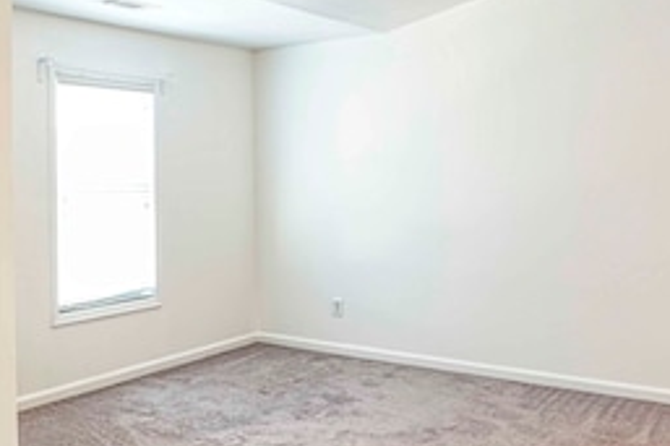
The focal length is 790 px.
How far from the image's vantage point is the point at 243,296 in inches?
256

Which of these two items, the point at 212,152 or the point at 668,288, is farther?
the point at 212,152

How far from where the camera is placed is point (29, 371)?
467 centimetres

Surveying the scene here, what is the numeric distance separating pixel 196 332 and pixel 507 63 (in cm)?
295

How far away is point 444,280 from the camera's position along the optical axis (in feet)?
18.8

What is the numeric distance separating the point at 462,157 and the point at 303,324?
6.10ft

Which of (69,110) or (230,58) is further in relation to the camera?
(230,58)

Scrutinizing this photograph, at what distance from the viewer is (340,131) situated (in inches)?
241

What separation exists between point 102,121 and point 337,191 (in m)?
1.91

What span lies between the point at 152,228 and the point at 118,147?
65 centimetres

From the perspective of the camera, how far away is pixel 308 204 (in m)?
6.32

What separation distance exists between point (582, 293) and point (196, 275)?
2.66 meters

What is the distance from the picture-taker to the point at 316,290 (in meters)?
6.32

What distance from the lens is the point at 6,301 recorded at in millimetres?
3093

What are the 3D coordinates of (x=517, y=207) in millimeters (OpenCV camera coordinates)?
(1148, -120, 5434)

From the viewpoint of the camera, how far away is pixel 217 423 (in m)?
4.47

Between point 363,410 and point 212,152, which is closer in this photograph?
point 363,410

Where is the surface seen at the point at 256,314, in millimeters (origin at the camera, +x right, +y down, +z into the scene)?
(-679, 745, 6616)

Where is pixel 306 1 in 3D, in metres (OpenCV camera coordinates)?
(-0.19, -1.36, 4.78)

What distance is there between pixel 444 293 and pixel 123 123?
253 cm

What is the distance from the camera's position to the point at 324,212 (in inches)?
246
